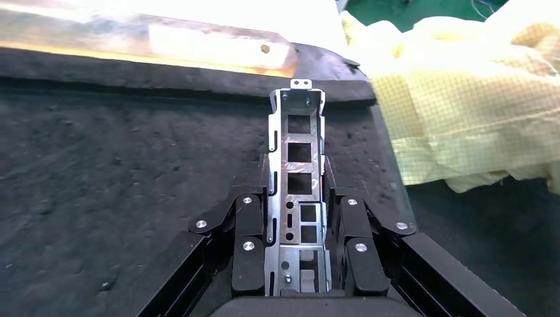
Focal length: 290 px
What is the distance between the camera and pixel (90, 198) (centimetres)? The camera is 14.5 centimetres from pixel (90, 198).
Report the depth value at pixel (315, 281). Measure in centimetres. Estimated at 12.9 centimetres.
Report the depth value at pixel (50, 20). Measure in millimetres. Around 185 millimetres.
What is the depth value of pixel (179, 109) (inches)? The depth is 7.2 inches.
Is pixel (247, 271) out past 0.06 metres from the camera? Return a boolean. True
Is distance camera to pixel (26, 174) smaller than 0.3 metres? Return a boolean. True
